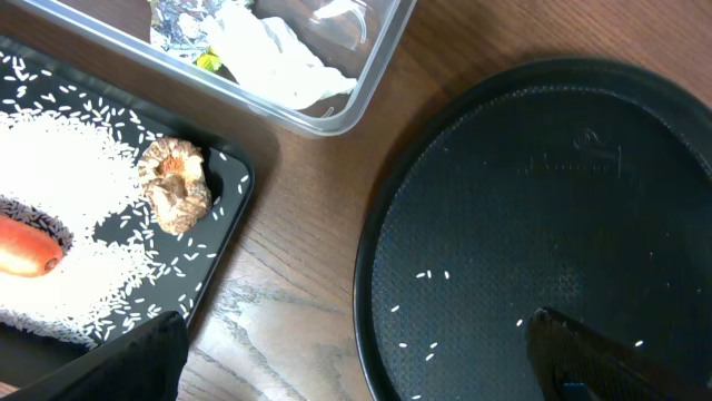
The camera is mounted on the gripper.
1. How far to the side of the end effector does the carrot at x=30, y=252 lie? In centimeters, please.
left 20.9 centimeters
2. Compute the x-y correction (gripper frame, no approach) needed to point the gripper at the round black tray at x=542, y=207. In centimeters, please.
right 14.9 centimeters, down 6.1 centimeters
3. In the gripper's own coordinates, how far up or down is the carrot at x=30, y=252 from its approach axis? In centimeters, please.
down 5.7 centimeters
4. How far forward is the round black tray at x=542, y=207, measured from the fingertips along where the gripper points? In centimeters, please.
roughly 18.9 centimeters
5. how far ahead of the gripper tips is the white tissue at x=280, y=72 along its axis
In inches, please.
roughly 7.4 inches
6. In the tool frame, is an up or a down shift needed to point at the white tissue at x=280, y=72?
up
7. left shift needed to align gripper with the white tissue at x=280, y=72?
yep
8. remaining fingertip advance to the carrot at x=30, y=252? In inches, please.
roughly 4.7 inches
